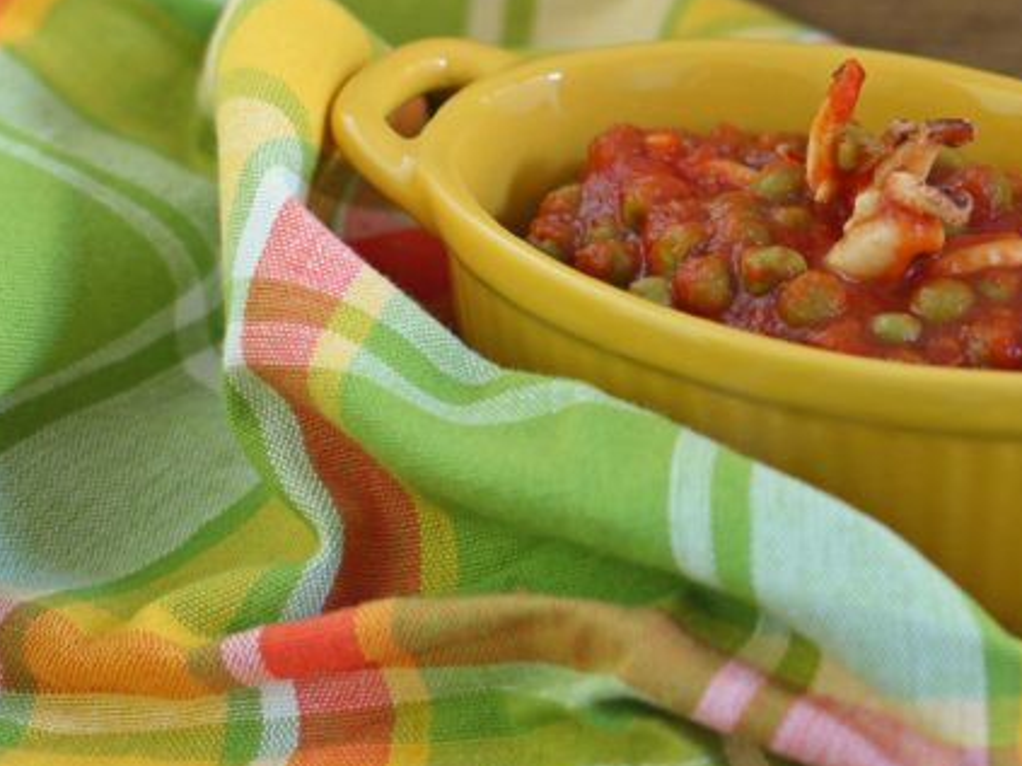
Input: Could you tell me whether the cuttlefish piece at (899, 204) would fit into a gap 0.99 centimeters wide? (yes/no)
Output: No.
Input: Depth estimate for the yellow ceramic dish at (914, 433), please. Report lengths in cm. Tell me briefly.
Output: Around 58.1 centimeters.
